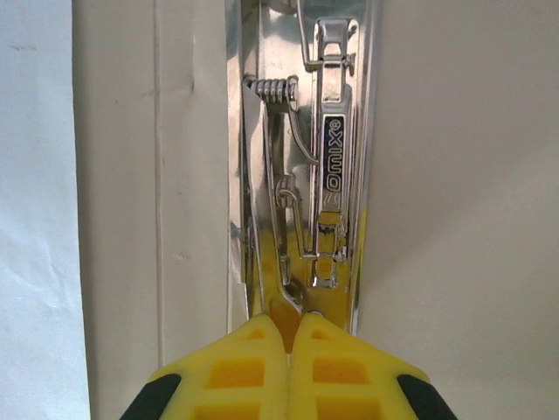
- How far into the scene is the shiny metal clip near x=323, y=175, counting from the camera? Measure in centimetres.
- 8.7 cm
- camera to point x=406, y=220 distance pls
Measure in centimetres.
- 9.2 cm
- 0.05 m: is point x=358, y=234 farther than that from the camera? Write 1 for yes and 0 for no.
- 1
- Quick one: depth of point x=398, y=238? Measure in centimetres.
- 9.2 cm
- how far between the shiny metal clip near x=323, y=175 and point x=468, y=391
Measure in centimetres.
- 7.5 cm
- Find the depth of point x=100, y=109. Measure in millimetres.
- 94 mm
